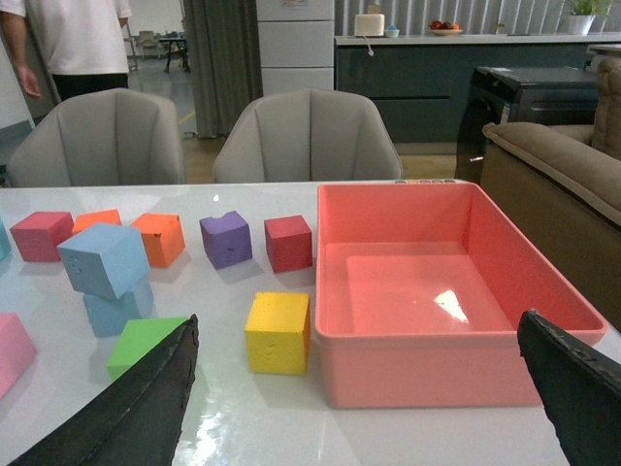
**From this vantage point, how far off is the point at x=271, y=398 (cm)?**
38.8cm.

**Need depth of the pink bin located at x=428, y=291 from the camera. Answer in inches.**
20.8in.

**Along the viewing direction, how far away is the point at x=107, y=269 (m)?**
0.401m.

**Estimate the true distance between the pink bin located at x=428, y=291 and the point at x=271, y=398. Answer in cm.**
26.0cm.

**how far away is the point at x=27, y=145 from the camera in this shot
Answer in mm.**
1019mm.

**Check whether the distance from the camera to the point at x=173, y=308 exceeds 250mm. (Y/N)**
Y.

